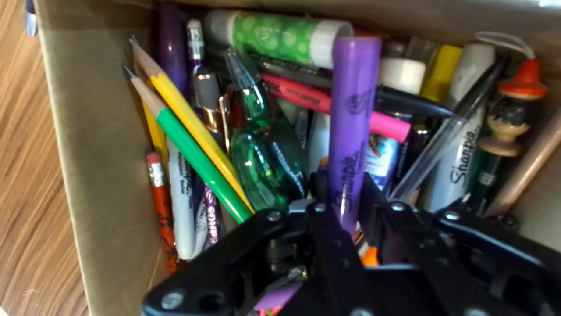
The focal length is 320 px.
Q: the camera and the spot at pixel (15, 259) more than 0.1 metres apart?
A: Yep
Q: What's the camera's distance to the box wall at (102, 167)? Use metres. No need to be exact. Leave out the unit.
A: 0.13
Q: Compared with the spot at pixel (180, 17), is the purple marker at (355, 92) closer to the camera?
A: Yep
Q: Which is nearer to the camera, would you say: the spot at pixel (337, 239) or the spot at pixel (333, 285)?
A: spot at pixel (333, 285)
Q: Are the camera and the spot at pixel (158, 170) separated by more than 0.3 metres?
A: Nope
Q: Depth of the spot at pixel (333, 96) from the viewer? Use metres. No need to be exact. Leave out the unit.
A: 0.13
